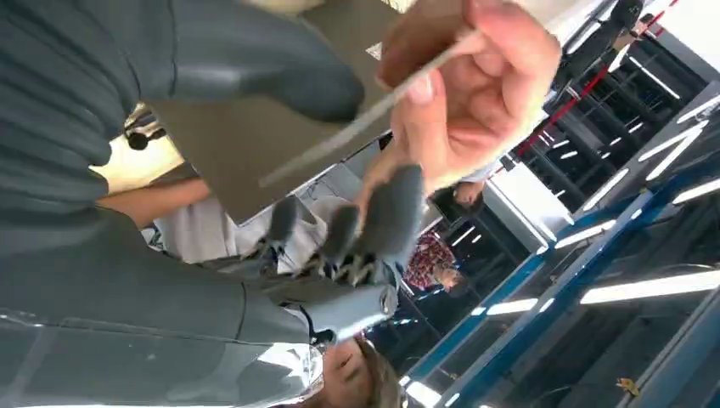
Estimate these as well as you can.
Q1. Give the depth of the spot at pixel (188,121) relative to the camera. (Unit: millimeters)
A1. 431 millimeters.

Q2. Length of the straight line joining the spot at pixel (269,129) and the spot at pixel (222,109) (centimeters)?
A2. 6.9 centimeters.

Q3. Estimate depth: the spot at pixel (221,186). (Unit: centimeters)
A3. 38.6 centimeters.

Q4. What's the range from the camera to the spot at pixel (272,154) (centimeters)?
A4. 40.6 centimeters.

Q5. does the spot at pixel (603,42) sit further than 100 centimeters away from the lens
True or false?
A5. False.

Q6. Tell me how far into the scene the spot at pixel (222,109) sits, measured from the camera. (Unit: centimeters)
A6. 44.0 centimeters.

